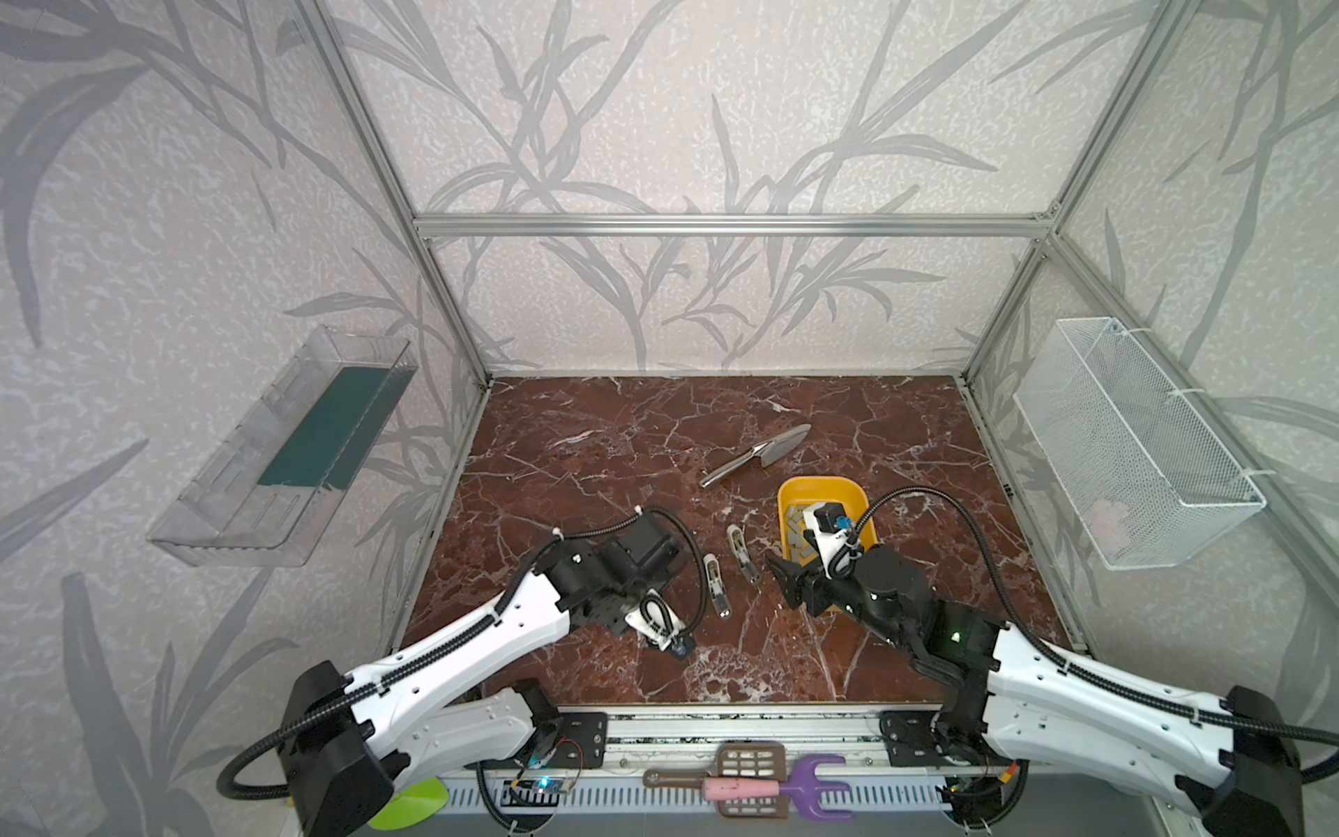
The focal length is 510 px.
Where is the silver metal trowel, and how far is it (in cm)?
(771, 450), 108.6 cm
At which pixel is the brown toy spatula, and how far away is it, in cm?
(753, 760), 74.3 cm
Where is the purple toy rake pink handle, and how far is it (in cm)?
(806, 785), 70.1 cm
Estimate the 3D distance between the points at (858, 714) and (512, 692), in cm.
51.4
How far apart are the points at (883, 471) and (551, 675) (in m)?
0.734
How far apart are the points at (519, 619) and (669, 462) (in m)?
0.612
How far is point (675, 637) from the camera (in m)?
0.643
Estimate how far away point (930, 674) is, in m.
0.561
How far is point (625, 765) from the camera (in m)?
0.737
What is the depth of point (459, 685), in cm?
46.0
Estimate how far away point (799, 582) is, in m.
0.665
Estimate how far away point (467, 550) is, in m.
0.952
